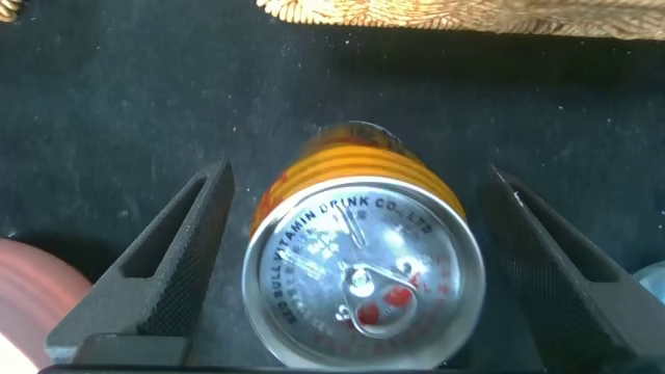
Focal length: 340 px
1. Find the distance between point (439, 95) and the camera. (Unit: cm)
Around 15.2 cm.
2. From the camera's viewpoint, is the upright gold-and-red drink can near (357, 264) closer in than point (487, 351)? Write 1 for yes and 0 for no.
1
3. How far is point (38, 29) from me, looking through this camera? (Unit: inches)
The depth is 6.0 in.
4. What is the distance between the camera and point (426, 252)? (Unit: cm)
Somewhere near 8.1 cm.
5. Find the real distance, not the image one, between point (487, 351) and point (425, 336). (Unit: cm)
About 13.8 cm.
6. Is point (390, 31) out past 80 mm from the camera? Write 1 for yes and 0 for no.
1
